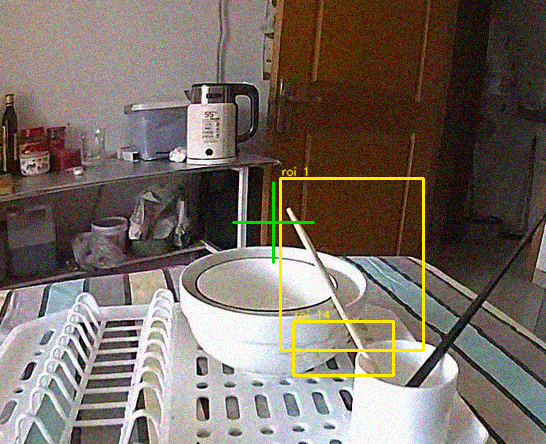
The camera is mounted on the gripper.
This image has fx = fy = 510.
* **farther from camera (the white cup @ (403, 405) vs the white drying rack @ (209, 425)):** white drying rack
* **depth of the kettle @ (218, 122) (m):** 1.43
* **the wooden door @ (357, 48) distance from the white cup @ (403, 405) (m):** 1.61
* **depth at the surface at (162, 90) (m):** 1.76
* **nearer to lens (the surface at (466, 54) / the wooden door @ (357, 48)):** wooden door @ (357, 48)
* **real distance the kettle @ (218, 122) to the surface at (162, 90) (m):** 0.46
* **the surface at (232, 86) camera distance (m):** 1.44
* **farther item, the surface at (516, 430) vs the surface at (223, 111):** surface at (223, 111)
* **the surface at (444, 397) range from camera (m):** 0.28
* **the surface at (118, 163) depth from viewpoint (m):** 1.59
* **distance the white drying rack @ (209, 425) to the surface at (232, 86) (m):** 1.23
